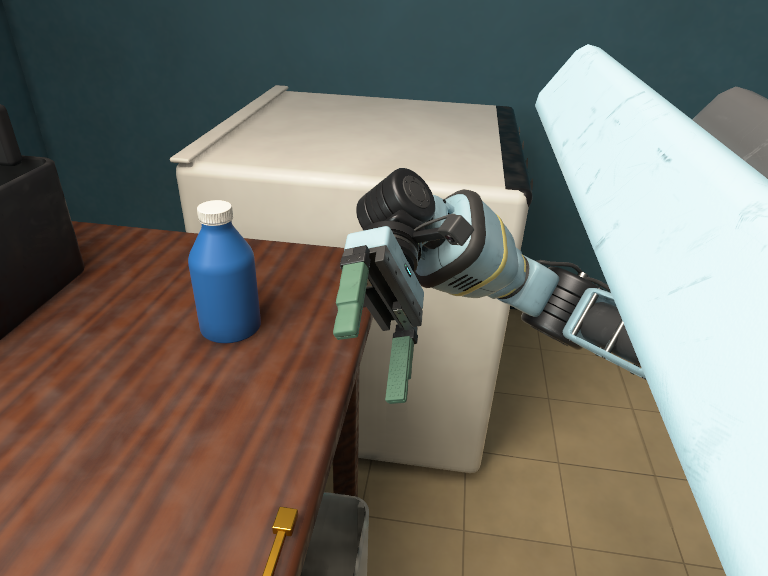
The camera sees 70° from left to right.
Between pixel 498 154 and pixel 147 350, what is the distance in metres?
0.994

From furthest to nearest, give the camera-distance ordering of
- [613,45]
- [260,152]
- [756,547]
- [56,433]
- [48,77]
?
[48,77], [613,45], [260,152], [56,433], [756,547]

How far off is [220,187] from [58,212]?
1.338ft

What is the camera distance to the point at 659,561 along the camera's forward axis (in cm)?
151.4

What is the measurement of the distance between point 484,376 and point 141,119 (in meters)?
1.797

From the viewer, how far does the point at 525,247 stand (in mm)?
2376

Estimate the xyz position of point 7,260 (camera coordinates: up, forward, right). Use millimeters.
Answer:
(44, 878, -598)

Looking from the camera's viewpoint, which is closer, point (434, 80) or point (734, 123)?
point (734, 123)

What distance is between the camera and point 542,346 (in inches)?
91.15

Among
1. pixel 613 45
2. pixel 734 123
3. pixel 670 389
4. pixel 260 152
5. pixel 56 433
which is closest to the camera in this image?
pixel 670 389

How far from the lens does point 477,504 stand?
1.649 metres

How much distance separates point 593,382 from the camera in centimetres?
213.3

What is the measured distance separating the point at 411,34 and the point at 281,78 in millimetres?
530

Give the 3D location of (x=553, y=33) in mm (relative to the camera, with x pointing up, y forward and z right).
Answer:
(891, 1935, 593)

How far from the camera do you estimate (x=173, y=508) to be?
63.7 cm

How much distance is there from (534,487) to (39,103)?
2469 millimetres

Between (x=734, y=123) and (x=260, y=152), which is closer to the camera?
(x=734, y=123)

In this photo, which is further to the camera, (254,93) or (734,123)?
(254,93)

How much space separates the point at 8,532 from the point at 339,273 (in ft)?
2.168

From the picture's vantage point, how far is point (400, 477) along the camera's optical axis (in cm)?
172.3

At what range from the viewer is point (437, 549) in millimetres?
1522

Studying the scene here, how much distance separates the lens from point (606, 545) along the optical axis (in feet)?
5.083

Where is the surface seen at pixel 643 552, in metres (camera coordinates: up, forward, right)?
(-0.734, 1.535, 0.721)
